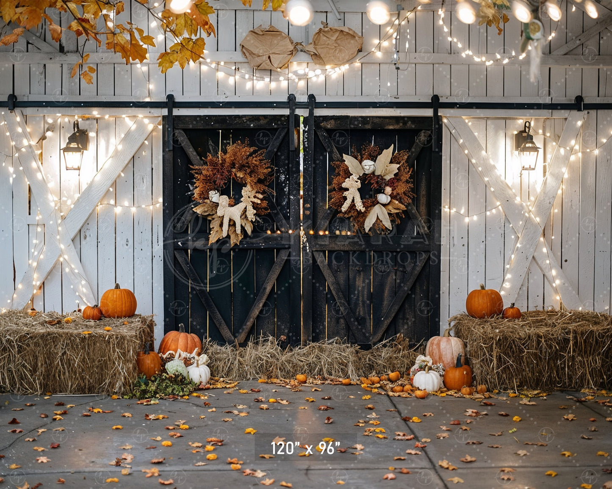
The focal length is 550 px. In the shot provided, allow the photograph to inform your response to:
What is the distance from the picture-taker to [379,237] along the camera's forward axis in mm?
5953

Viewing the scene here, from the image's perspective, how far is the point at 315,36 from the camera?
5781 millimetres

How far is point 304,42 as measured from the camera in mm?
5949

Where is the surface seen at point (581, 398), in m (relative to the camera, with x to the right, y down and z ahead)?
(2.41, 1.35, 4.84)

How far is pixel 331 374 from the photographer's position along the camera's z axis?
18.6 ft

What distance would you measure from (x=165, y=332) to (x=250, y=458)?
2.74 m

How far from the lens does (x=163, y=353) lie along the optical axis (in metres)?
5.52

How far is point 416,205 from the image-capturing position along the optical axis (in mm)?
6023

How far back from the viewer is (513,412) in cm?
446

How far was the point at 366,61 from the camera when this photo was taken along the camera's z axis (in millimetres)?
5973

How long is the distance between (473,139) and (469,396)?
2.72m

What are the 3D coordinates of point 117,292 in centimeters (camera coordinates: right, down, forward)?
(-185, 47, 544)

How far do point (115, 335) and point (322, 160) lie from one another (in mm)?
2774

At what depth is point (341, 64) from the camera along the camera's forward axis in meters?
5.91

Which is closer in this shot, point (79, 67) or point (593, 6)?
point (593, 6)

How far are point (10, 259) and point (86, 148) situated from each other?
1.46 m

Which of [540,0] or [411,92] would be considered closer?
[540,0]

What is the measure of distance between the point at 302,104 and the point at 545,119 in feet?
8.75

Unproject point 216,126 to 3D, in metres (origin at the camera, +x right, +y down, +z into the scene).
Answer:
(-0.96, -1.27, 5.93)

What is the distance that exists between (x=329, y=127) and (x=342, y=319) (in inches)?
82.1
